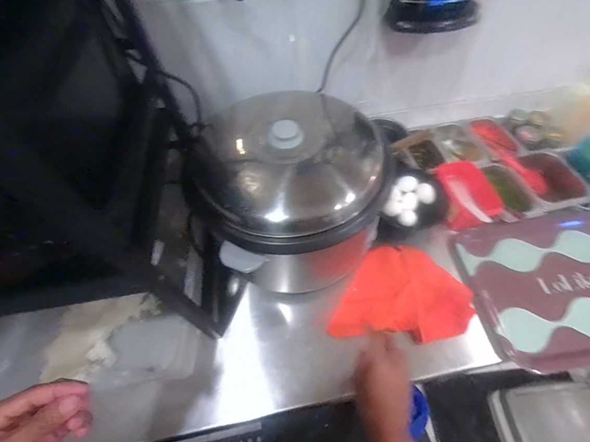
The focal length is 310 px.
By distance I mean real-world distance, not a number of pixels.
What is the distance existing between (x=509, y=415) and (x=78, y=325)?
4.588 feet

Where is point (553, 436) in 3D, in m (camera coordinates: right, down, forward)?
(0.892, 0.737, 1.057)

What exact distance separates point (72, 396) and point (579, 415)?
149.3 centimetres

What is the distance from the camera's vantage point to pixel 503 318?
0.608m

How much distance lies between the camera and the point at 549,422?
1074 millimetres

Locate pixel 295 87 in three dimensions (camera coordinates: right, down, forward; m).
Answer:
(0.002, -0.322, 0.718)

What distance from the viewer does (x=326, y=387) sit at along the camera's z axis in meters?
0.597

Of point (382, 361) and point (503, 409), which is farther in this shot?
point (503, 409)

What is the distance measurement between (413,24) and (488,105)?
1.393 feet

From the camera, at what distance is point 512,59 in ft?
2.372

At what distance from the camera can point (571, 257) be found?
69.0cm

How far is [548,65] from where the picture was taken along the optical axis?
0.762m

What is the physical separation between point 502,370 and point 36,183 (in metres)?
1.496

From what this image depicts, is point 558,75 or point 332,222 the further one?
point 558,75

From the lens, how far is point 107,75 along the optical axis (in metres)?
0.384

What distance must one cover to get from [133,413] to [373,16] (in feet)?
2.795

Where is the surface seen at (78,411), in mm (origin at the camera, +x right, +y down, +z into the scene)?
(-202, 178, 306)

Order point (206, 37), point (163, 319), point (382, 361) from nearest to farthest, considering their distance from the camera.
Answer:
point (382, 361), point (206, 37), point (163, 319)

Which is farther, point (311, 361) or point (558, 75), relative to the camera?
point (558, 75)

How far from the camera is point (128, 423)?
0.578 meters

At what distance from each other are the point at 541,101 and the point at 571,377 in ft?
3.302

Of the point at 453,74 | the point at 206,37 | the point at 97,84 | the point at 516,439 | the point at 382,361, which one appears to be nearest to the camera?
the point at 97,84

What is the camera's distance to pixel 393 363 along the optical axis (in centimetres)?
45.4
